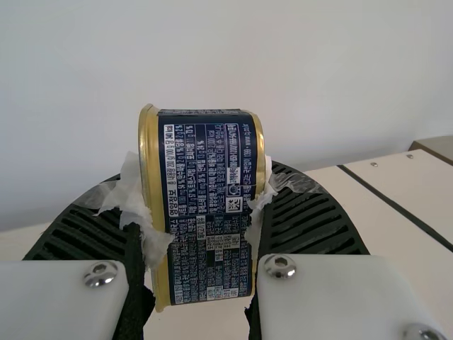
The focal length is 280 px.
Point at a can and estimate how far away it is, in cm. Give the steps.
Position in the image: (209, 206)
Edges: (149, 208), (254, 198)
Apparent span = √((254 - 149)² + (208 - 198)²) = 105 px
True span ≈ 4.0 cm
Distance = focal length · true span / apparent span = 280 · 4.0 / 105 = 10.7 cm
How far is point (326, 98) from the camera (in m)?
0.506
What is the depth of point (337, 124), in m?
0.555
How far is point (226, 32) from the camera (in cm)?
38.3
